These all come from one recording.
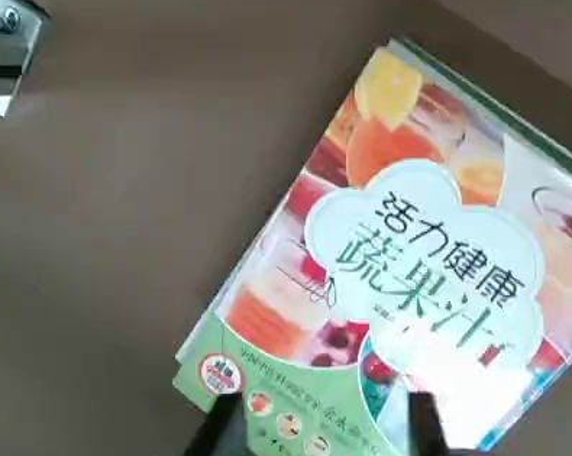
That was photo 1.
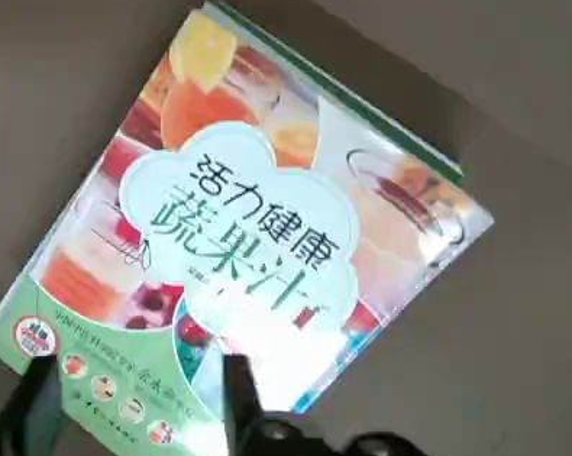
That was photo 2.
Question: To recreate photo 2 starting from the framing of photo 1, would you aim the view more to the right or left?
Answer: right

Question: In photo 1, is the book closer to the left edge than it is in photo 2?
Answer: no

